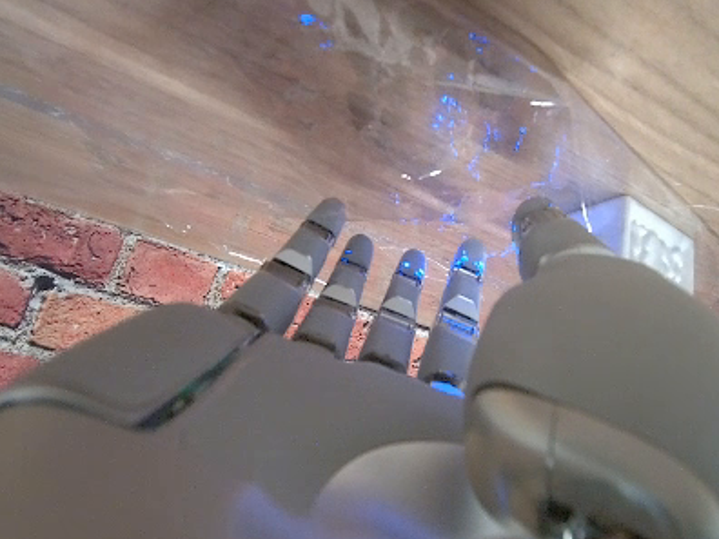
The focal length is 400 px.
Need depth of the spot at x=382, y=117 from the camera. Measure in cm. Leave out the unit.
15.2
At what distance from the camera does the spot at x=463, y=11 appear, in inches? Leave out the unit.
4.1
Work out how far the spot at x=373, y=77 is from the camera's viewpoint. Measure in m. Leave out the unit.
0.135
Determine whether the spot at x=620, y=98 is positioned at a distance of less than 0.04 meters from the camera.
no
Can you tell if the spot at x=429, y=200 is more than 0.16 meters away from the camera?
yes
